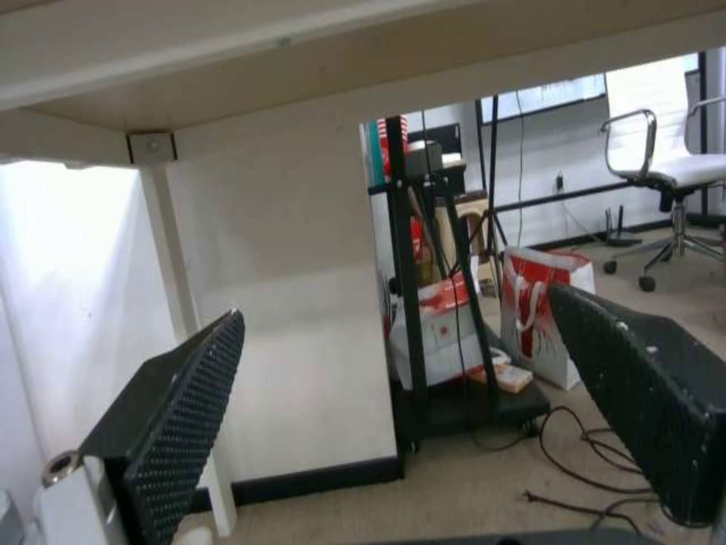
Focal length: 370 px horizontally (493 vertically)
d(the tabletop at pixel <302, 68>, the point at <193, 49>) ... 0.249 meters
the tabletop at pixel <302, 68> distance to camera ... 0.511 meters
dist the point at <483, 166> to the point at <540, 61> ... 2.037 meters
depth of the point at <540, 61> ... 0.683 meters
closer to camera (the point at <243, 390> vs the point at <196, 23>) ... The point at <196, 23>
the point at <196, 23> ↔ the point at <159, 149> distance ... 0.518 meters
more distant of the point at <483, 166> / the point at <108, 370> ... The point at <483, 166>
